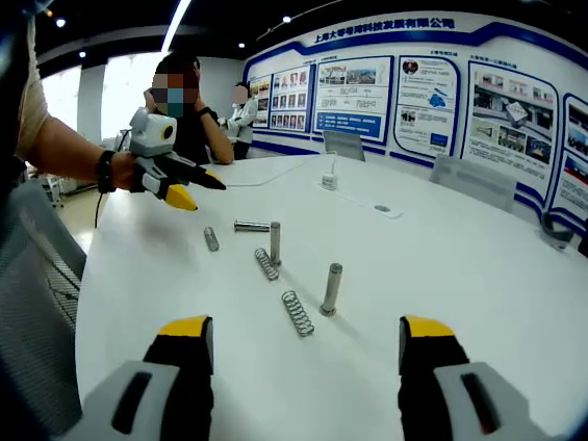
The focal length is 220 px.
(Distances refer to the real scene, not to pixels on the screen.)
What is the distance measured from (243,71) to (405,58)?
12.415 feet

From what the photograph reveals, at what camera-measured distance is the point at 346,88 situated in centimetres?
228.6

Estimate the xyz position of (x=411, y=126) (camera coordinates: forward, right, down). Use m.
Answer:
(1.810, 1.157, -0.938)

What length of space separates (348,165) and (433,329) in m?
0.976

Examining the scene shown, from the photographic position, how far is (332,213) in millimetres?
441

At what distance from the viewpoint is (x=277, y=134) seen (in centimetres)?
359.7

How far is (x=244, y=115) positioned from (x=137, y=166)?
2347 millimetres

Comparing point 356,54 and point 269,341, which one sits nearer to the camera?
point 269,341

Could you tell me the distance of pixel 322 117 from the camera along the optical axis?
2722 millimetres

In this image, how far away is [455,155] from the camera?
1529mm

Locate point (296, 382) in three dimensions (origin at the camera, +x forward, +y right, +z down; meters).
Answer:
(0.135, 0.000, 0.124)

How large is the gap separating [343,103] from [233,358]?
2795 millimetres

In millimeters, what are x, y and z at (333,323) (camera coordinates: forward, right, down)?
(192, 37, 100)

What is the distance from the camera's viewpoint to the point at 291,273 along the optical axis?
0.263 metres

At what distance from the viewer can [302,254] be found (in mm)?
302

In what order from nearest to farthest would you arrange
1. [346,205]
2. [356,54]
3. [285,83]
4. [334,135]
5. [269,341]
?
[269,341] → [346,205] → [334,135] → [356,54] → [285,83]

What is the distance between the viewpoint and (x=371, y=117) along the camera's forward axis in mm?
2153

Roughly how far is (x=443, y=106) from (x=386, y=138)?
74.3 centimetres

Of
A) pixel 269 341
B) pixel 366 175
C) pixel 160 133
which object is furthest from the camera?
pixel 366 175

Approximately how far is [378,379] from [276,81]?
4060 mm

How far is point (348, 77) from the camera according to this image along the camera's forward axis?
220.7 centimetres

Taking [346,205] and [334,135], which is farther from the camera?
[334,135]

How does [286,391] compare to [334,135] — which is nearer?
[286,391]
